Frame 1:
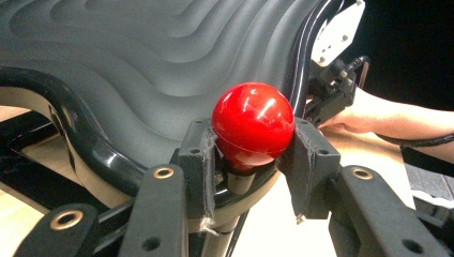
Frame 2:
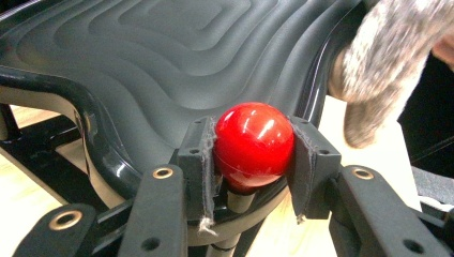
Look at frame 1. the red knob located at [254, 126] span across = 3.0 cm.
